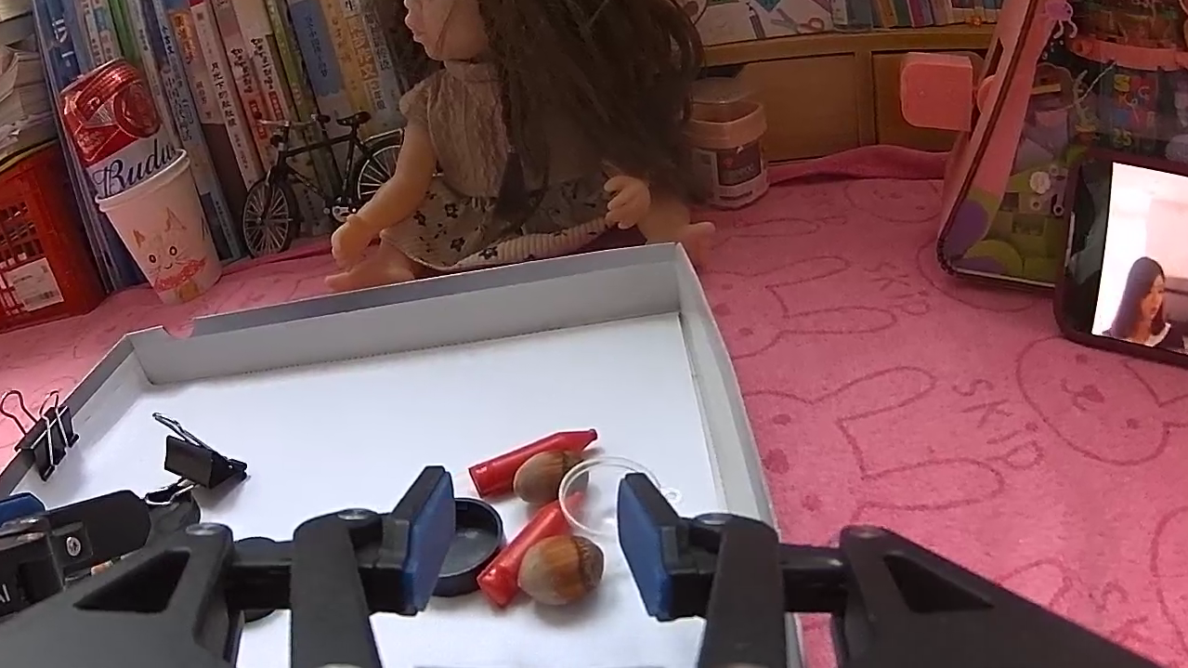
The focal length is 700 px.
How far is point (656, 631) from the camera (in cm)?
17.2
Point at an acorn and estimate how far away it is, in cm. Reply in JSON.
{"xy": [558, 570], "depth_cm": 18.0}
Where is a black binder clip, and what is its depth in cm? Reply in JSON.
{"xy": [191, 457], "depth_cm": 24.9}
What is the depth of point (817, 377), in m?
0.253
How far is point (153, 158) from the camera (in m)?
0.418
